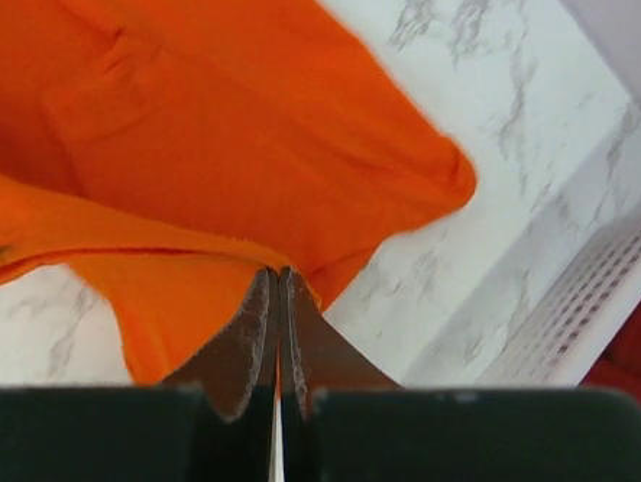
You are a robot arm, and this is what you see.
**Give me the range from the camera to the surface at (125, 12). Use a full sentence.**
From where the picture was taken, the surface at (125, 12) is about 31.4 centimeters away.

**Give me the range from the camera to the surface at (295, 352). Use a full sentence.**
From where the picture was taken, the surface at (295, 352) is about 9.4 centimeters away.

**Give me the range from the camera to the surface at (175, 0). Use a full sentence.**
From where the picture was taken, the surface at (175, 0) is about 32.3 centimeters away.

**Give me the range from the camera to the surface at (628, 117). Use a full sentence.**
From where the picture was taken, the surface at (628, 117) is about 45.2 centimeters away.

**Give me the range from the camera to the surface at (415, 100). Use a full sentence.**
From where the picture was taken, the surface at (415, 100) is about 38.6 centimeters away.

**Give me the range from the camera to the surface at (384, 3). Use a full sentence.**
From where the picture was taken, the surface at (384, 3) is about 37.9 centimeters away.

